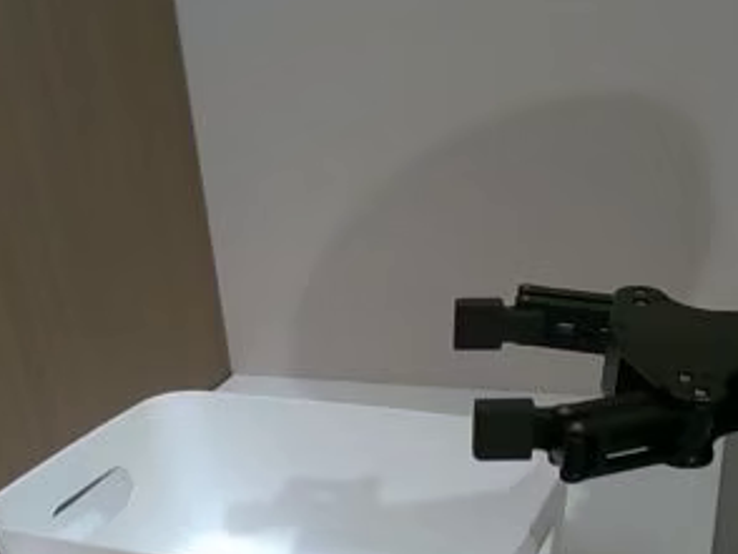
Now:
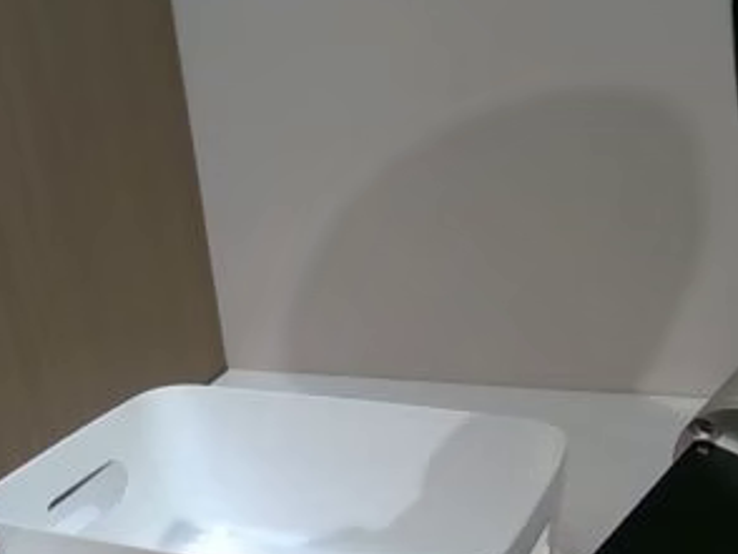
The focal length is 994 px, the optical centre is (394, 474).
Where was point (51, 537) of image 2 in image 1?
[57, 543]
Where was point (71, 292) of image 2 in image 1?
[76, 298]
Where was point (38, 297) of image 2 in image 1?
[44, 303]
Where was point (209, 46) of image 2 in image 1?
[213, 52]
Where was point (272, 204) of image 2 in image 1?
[276, 209]
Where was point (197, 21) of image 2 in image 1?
[201, 28]
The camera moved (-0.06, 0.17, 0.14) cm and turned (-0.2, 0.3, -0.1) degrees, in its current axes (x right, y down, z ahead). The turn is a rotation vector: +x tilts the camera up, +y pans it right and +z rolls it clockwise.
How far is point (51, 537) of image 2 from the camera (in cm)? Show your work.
In image 1: (57, 543)
Lens distortion: small
With the camera's turn undone = (57, 543) rotated by (0.2, -0.3, 0.1) degrees = (51, 539)
Disparity in y = 539 - 537 = 2 px, too small to triangulate
Depth by eye ≈ 50.8 cm
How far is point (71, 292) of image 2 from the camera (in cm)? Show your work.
In image 1: (76, 298)
Lens distortion: small
With the camera's turn undone = (76, 298) rotated by (0.2, -0.3, 0.1) degrees = (70, 294)
Disparity in y = 294 - 292 = 2 px, too small to triangulate
Depth by eye ≈ 78.1 cm
